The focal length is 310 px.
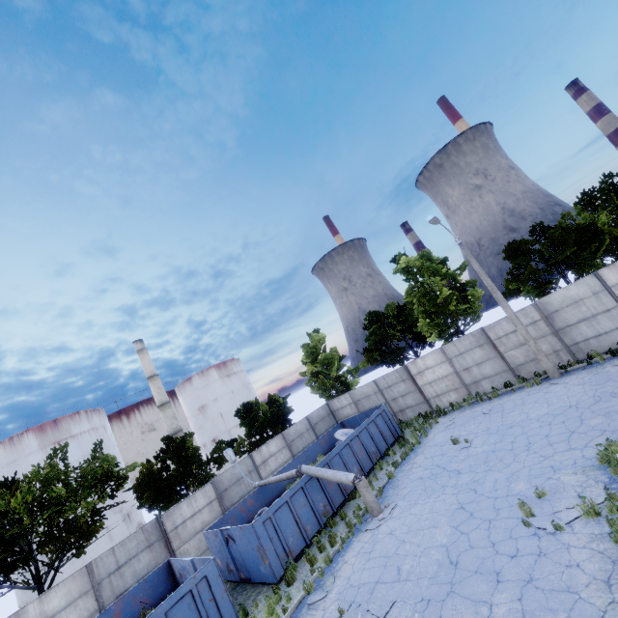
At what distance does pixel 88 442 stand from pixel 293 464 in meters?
34.7

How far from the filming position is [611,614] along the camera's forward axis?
5.20m

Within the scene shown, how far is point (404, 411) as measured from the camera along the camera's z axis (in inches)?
899

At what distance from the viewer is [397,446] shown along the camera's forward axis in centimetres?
1808

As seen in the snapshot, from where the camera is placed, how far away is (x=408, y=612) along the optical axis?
732 centimetres

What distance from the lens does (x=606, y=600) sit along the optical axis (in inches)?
214

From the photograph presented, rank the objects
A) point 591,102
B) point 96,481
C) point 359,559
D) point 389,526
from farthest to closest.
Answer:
point 591,102
point 96,481
point 389,526
point 359,559

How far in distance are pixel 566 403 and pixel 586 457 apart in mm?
4494

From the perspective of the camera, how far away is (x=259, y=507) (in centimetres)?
1634

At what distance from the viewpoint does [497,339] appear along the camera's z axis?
59.7 ft

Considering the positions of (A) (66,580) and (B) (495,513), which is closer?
(B) (495,513)

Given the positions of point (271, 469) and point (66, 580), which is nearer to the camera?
point (66, 580)

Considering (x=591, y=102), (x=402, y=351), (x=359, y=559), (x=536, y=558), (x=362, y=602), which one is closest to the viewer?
(x=536, y=558)

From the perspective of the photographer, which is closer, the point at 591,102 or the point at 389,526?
the point at 389,526

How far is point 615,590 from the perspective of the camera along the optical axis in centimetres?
550

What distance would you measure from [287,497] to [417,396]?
12.5 meters

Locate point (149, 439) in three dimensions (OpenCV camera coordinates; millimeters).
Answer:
(-39339, 32208, 76062)

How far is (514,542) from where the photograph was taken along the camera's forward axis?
7.63m

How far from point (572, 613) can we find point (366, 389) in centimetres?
1893

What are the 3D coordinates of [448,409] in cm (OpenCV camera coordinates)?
(890, 644, 1972)

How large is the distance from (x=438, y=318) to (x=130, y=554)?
21233 millimetres

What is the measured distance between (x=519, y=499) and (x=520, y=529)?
850 mm

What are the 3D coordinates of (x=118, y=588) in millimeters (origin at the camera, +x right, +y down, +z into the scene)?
(-8395, 12305, 13602)
